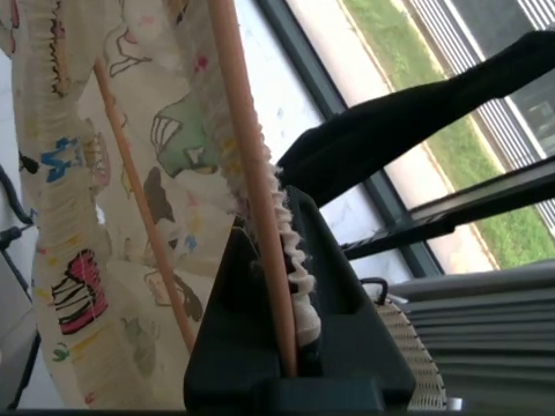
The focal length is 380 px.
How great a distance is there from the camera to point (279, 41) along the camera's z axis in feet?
3.651

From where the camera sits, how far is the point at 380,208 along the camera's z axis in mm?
1160

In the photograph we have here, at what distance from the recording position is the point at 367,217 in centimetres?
112.3

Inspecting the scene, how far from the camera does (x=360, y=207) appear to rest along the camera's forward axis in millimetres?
1115

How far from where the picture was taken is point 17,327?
0.620 m

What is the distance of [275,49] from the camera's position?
43.37 inches
